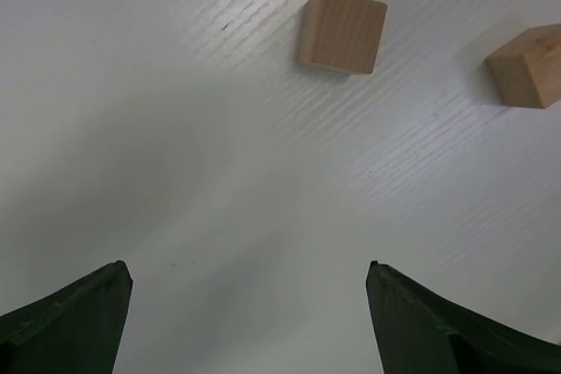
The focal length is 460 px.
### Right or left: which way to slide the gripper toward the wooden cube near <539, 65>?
Relative to my fingers, the wooden cube near <539, 65> is on my right.

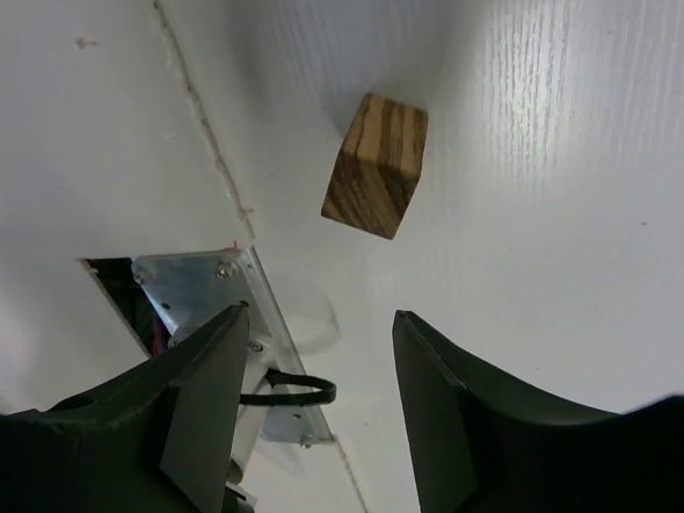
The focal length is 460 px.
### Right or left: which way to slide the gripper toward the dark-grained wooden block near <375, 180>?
Relative to my fingers, the dark-grained wooden block near <375, 180> is on my right.

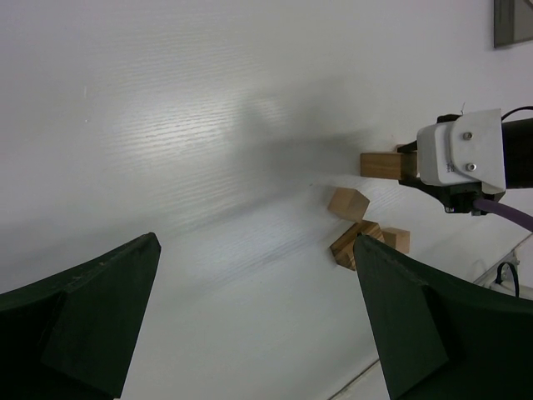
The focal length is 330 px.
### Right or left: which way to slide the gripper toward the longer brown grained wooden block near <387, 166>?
Relative to my fingers, the longer brown grained wooden block near <387, 166> is on my right.

